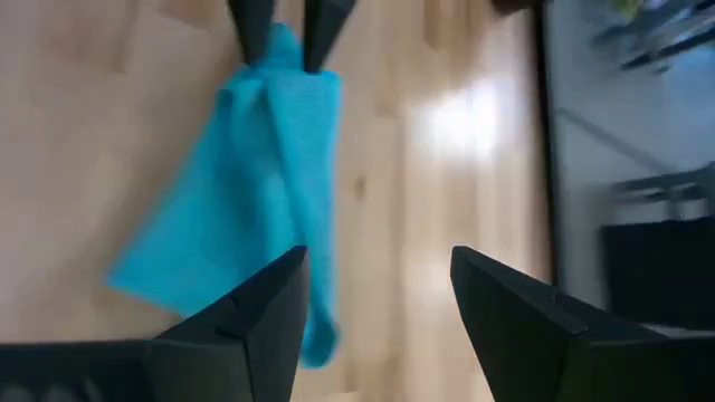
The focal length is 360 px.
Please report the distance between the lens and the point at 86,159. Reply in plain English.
Depth: 192 millimetres.
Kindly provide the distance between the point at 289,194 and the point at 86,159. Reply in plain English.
Roughly 110 millimetres in a straight line.
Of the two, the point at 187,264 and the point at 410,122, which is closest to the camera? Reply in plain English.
It's the point at 187,264.
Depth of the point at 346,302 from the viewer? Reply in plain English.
About 274 millimetres.
